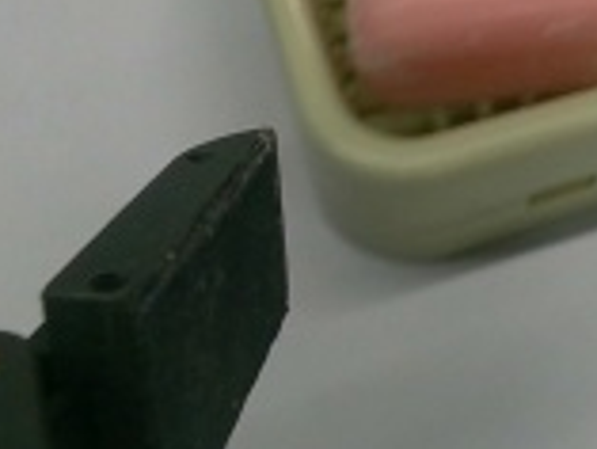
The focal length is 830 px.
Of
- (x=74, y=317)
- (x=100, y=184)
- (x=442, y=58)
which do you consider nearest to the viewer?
(x=74, y=317)

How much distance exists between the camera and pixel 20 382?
0.071 meters

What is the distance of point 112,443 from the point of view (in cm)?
7.5

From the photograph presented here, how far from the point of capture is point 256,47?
0.613 feet

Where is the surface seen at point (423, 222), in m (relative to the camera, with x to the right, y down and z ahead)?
(0.022, 0.000, 0.146)

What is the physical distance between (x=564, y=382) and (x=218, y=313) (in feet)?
0.277

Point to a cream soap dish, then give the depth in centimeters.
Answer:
[511,192], 14.2 centimeters

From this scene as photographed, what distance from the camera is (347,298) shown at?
0.523ft

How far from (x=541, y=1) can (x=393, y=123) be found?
0.034m

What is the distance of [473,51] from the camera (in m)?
0.132

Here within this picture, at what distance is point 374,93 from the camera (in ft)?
0.467

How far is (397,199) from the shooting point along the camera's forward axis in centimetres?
14.0

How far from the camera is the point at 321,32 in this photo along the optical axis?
0.500ft

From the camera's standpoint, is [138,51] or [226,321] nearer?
[226,321]

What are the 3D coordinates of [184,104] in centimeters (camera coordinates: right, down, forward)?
(-2.3, -2.6, 18.4)

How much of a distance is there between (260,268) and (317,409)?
6.5 cm

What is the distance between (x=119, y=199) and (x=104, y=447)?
106mm

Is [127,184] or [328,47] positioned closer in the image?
[328,47]
